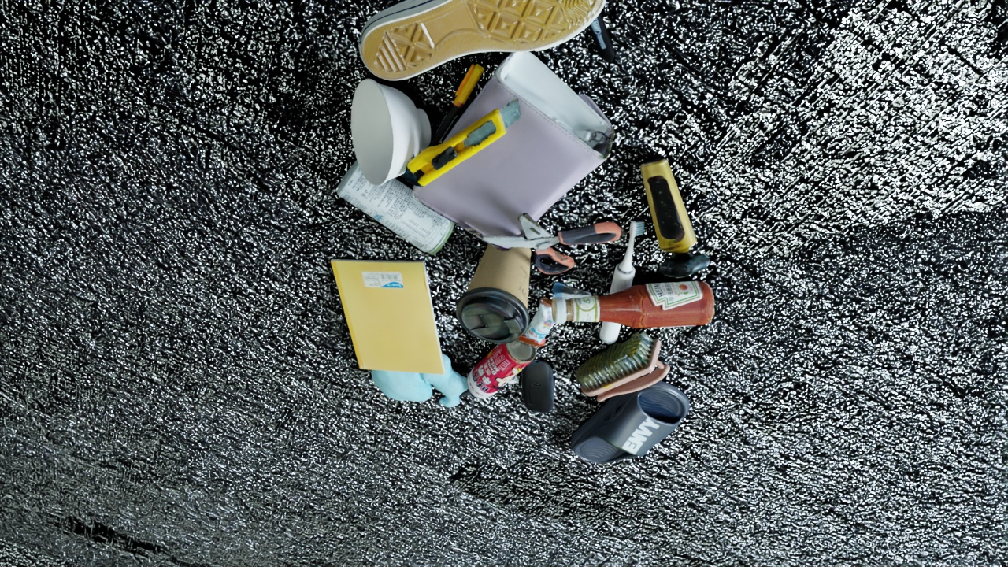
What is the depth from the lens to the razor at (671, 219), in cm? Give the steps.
Edge pixels: (642, 164), (689, 276)
True size parallel to the image plane ≈ 14.4 cm
Size in the image = √((689 − 642)² + (276 − 164)²) = 121 px
Focal length ≈ 720 px
Distance from the camera = focal length × true size ÷ size in the image = 720 × 14.4 ÷ 121 = 85.7 cm
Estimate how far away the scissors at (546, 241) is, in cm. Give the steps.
Edge pixels: (482, 238), (621, 228)
True size parallel to the image plane ≈ 16.8 cm
Size in the image = √((621 − 482)² + (238 − 228)²) = 139 px
Distance from the camera = focal length × true size ÷ size in the image = 720 × 16.8 ÷ 139 = 87.0 cm
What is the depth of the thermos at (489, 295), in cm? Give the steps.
Edge pixels: (493, 245), (493, 343)
True size parallel to the image plane ≈ 12.6 cm
Size in the image = 343 − 245 = 98 px
Distance from the camera = focal length × true size ÷ size in the image = 720 × 12.6 ÷ 98 = 92.6 cm
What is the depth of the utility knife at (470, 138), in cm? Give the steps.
Edge pixels: (408, 172), (518, 102)
True size parallel to the image plane ≈ 13.6 cm
Size in the image = √((518 − 408)² + (172 − 102)²) = 130 px
Distance from the camera = focal length × true size ÷ size in the image = 720 × 13.6 ÷ 130 = 75.3 cm
